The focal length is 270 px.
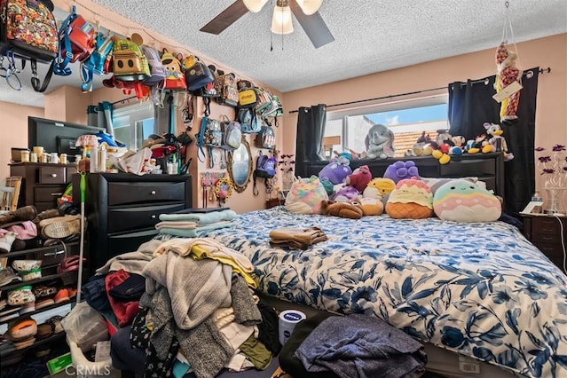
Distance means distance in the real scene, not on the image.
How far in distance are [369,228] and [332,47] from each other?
2.06 meters

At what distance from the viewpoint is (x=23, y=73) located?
2.94 m

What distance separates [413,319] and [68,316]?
1.67 m

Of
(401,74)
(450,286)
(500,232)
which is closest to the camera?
(450,286)

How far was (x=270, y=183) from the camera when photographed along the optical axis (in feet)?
13.1

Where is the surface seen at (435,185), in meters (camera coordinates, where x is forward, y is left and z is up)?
(2.34, -1.33, 0.03)

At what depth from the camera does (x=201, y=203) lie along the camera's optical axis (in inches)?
117

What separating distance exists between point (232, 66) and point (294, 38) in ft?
3.20

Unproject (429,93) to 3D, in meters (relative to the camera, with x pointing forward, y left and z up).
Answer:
(3.12, -1.70, 1.11)

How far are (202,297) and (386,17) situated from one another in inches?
101

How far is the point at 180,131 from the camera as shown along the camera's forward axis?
2.92 m

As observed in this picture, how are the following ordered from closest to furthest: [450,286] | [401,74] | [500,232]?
[450,286], [500,232], [401,74]

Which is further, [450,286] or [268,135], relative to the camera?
[268,135]

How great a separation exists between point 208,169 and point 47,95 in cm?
239

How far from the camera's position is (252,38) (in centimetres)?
261

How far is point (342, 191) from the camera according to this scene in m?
2.68

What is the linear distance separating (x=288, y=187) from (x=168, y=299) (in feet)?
10.6

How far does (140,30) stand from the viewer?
7.81 ft

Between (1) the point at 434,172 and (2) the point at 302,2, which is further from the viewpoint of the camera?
(1) the point at 434,172

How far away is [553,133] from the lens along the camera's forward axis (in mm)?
2554

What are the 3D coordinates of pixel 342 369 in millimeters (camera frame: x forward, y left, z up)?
(723, -158, -489)

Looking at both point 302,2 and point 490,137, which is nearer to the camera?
point 302,2

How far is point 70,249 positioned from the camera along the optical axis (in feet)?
5.80
